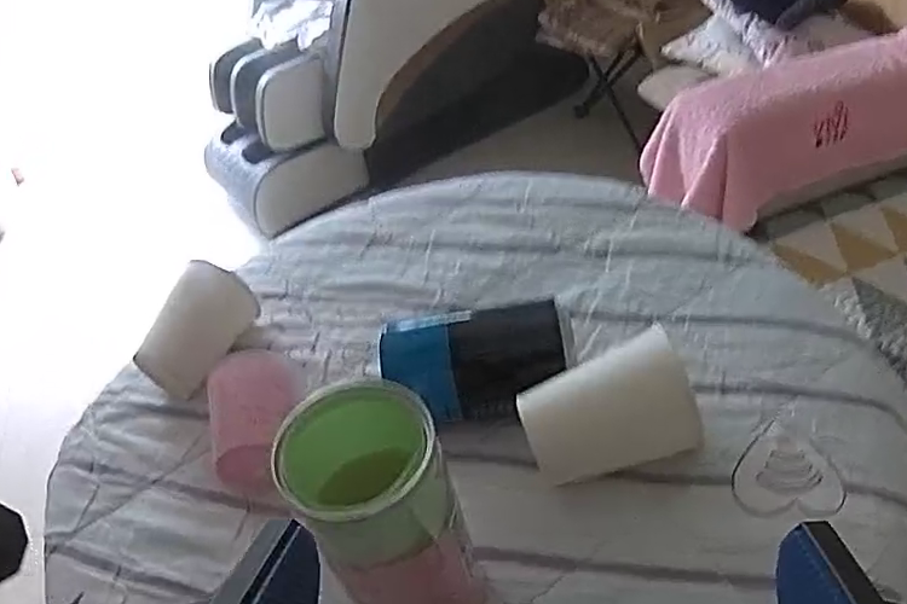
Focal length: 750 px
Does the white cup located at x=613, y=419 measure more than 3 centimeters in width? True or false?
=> True
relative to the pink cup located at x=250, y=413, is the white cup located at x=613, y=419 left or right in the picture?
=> Right
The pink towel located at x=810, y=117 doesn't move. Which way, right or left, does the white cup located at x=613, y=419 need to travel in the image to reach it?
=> Right
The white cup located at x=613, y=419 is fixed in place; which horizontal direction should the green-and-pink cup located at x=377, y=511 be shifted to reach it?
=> Right
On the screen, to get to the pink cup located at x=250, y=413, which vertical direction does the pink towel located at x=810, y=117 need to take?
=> Down
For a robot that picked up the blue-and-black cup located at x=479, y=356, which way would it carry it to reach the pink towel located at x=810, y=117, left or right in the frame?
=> Right
